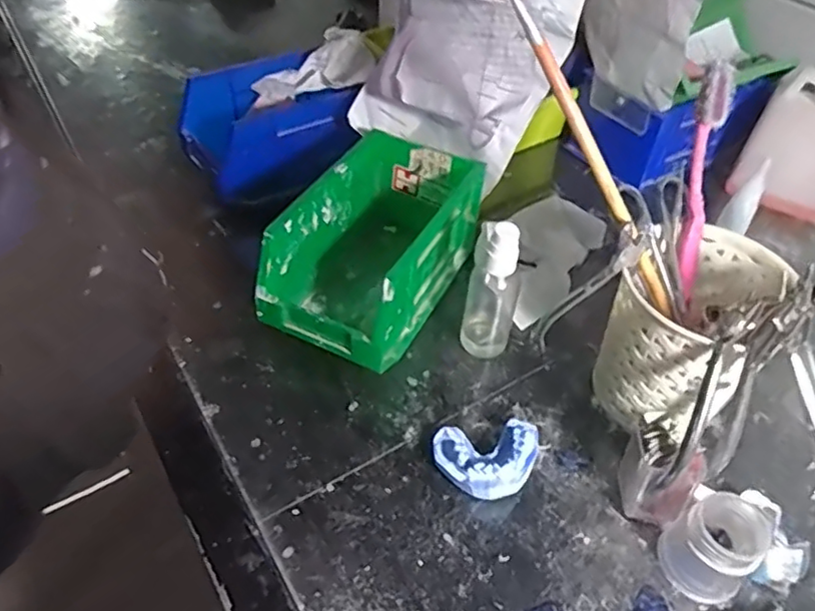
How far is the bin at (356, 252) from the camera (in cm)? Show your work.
Edge pixels: (410, 144), (321, 349)
Actual size ~ 17.1 cm
Size in pixels = sqrt((410 - 321)**2 + (349 - 144)**2) = 223 px
Focal length ~ 610 px
Depth = focal length * actual size / size in pixels = 610 * 17.1 / 223 = 46.8 cm
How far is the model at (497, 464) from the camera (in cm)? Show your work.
Edge pixels: (432, 453), (538, 453)
Actual size ~ 6.5 cm
Size in pixels = 538 - 432 = 106 px
Depth = focal length * actual size / size in pixels = 610 * 6.5 / 106 = 37.4 cm
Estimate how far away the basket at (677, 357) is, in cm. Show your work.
Edge pixels: (735, 232), (623, 428)
Actual size ~ 14.3 cm
Size in pixels = sqrt((735 - 623)**2 + (428 - 232)**2) = 226 px
Depth = focal length * actual size / size in pixels = 610 * 14.3 / 226 = 38.6 cm
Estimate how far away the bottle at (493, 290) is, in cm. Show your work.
Edge pixels: (505, 220), (481, 358)
Actual size ~ 9.7 cm
Size in pixels = sqrt((505 - 481)**2 + (358 - 220)**2) = 140 px
Depth = focal length * actual size / size in pixels = 610 * 9.7 / 140 = 42.3 cm
